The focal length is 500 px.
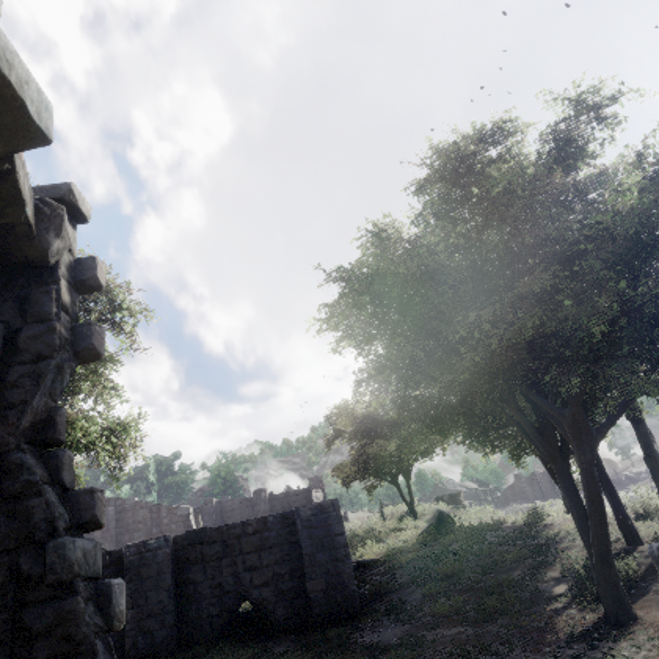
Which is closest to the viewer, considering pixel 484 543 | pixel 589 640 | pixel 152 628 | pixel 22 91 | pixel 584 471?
pixel 22 91

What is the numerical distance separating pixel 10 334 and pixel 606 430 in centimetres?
955

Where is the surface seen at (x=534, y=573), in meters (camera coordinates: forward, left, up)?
(12.28, -5.08, -6.06)

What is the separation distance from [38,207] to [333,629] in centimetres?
1168

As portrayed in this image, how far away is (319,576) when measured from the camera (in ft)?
45.3

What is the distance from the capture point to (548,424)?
1040cm

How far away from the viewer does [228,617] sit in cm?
1379

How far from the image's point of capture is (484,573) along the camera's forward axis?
13.3 m

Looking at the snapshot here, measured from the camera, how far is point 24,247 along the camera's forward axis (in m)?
4.88

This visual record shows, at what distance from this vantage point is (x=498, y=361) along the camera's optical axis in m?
8.56

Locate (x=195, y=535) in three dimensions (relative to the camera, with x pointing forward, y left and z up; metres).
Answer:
(14.67, 3.93, -6.08)

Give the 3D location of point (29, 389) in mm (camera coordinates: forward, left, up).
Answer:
(4607, 2748, -559)

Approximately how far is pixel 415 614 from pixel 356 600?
203 centimetres

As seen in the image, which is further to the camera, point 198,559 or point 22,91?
point 198,559

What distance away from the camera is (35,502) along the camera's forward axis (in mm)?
4161

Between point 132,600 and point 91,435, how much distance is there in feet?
16.1

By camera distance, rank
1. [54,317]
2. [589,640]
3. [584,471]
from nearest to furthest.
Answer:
[54,317] < [589,640] < [584,471]

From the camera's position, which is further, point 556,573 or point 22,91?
point 556,573

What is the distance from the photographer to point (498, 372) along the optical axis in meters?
9.16

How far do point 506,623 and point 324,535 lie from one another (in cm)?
561

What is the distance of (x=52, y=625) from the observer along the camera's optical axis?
376 centimetres

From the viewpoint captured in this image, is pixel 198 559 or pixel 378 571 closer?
pixel 198 559

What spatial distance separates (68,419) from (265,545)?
6.55 m
